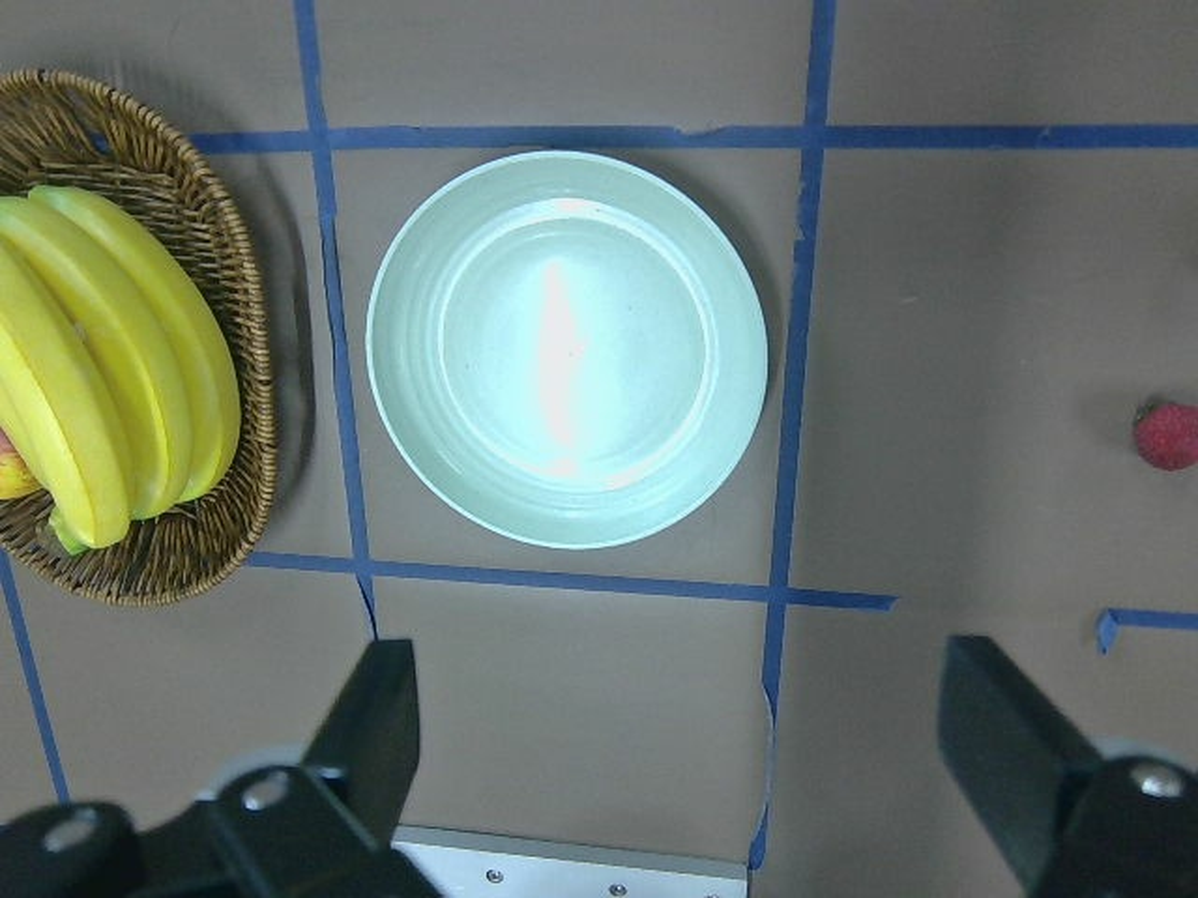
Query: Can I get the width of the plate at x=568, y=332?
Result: About 19.5cm across.
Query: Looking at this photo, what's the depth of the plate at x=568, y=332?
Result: Roughly 43.6cm.
